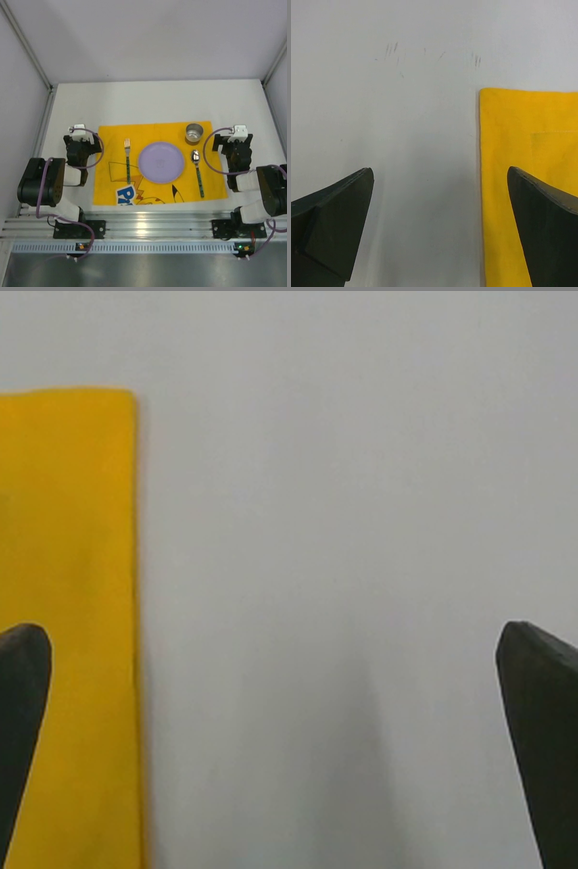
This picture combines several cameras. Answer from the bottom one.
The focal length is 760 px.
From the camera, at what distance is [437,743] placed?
0.22 metres

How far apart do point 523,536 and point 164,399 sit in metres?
0.14

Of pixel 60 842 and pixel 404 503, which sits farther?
pixel 404 503

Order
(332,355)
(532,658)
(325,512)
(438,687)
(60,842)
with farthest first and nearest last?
(332,355)
(325,512)
(438,687)
(60,842)
(532,658)

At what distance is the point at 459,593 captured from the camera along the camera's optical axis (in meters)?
0.24

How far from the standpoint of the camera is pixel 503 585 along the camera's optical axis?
24.5 centimetres

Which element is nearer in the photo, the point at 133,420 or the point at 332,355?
the point at 133,420

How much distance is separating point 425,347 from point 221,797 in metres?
0.19

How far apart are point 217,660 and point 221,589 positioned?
0.02 metres

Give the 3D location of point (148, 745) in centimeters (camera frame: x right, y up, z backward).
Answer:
(-3.9, -4.6, -21.2)

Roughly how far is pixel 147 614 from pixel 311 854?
0.276 feet

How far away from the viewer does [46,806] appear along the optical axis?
0.20 meters

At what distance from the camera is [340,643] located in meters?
0.23

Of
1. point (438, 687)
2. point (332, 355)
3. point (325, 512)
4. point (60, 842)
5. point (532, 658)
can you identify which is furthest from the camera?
point (332, 355)

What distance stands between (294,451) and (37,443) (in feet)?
0.29

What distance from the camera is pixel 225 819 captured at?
0.20 m

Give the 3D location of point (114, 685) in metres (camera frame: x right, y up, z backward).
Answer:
(-0.050, -0.030, -0.218)

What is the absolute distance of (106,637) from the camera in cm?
22.5

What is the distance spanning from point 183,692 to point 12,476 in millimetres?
96

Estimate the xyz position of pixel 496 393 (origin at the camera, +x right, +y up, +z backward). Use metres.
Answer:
(0.080, 0.072, -0.286)

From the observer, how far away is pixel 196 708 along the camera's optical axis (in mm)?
218

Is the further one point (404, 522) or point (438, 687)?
point (404, 522)

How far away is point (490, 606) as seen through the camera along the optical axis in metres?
0.24
